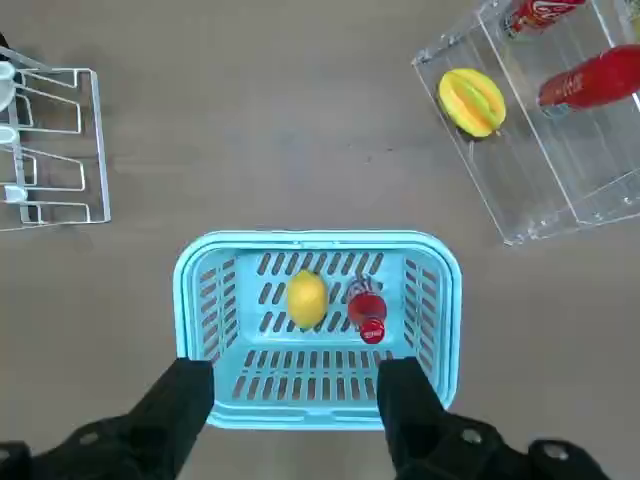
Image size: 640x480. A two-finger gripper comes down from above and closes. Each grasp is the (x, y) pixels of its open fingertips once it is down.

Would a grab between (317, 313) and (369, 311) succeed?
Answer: No

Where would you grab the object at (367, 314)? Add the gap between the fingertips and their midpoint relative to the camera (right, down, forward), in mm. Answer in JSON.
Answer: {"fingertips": [[346, 322], [392, 317]], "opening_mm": 54, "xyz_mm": [54, 89, 454]}

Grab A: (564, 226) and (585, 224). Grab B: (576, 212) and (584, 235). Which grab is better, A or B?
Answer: B

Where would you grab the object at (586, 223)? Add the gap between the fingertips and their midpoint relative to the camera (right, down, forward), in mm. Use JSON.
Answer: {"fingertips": [[571, 215], [577, 235]], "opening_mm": 32, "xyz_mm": [384, -28, 585]}

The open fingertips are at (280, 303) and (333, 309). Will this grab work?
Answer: No

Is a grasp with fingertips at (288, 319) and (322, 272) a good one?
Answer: Yes

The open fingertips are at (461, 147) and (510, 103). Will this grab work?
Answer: No

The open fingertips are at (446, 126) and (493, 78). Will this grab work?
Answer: Yes

